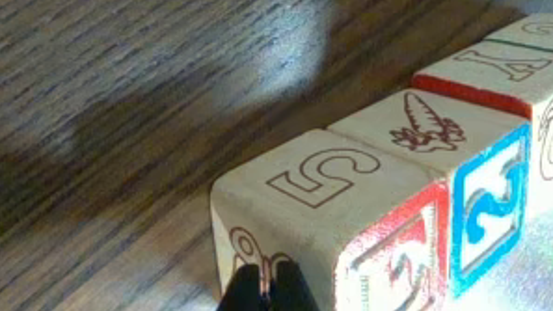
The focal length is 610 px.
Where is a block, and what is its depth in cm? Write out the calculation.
Position in the image: (451, 136)
Endpoints: (403, 91), (515, 242)
Span in pixels = √((515 - 403)² + (242 - 91)²) = 188 px
Actual span ≈ 3.9 cm
Depth = focal length · actual span / span in pixels = 610 · 3.9 / 188 = 12.7 cm
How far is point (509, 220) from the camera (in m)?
0.12
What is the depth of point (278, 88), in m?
0.12
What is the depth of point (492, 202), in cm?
11.7
